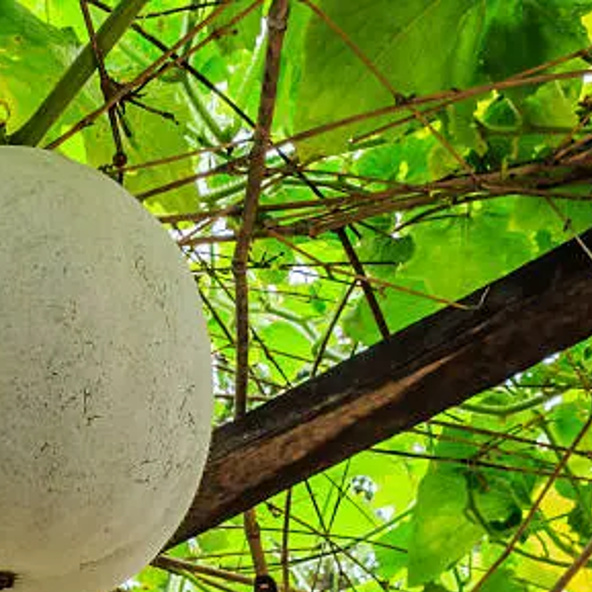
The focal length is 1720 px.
A straight line from the green leaf at pixel (439, 525) to the wooden beam at pixel (451, 355) would be 41 centimeters long.
A straight line from point (125, 250) to point (152, 138) would be 38 centimeters long.
A straight line from point (482, 470) to point (7, 242) would be 76 centimeters long.
